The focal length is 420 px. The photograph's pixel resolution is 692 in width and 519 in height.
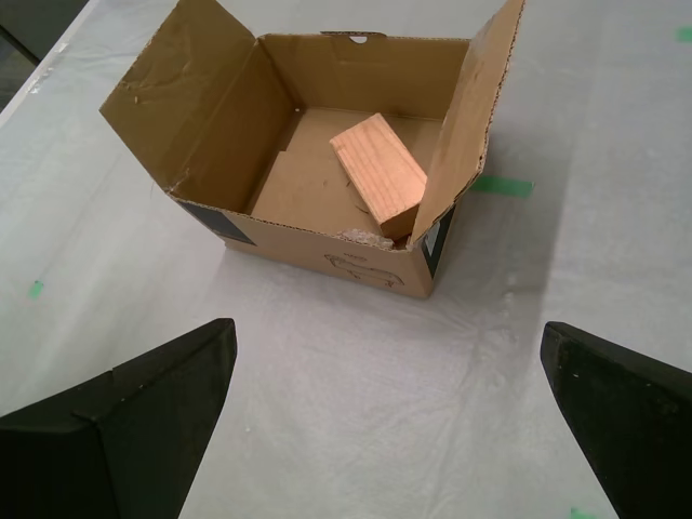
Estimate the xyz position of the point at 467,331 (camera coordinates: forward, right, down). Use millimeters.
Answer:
(358, 97, 58)

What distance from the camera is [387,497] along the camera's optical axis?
32.3cm

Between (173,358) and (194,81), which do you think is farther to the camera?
(194,81)

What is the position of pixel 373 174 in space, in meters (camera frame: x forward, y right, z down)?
(0.397, 0.019, -0.082)

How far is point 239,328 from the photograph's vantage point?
420 millimetres

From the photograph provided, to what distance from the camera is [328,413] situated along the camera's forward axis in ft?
1.19

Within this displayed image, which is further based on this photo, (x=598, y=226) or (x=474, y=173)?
(x=598, y=226)

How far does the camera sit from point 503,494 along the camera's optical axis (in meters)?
0.30

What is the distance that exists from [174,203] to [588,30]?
51.1cm

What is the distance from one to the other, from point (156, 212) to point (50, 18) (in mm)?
1920

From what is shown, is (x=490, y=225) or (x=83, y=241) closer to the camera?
(x=490, y=225)

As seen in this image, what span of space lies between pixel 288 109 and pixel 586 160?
0.33 meters

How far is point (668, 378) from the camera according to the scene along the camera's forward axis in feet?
0.24

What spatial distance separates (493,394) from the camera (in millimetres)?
332

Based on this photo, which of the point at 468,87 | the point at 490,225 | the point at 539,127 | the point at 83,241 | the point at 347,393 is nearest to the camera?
the point at 468,87

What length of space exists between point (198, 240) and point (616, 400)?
1.521 ft

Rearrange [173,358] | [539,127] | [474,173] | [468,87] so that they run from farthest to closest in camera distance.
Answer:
[539,127]
[468,87]
[474,173]
[173,358]

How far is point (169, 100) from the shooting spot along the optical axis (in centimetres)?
36.8

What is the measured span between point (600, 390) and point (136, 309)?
18.81 inches

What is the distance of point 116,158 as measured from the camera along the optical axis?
588mm

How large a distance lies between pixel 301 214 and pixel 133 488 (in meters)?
0.39

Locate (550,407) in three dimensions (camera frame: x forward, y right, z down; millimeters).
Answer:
(318, 149, 109)

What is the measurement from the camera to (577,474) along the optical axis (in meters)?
0.30
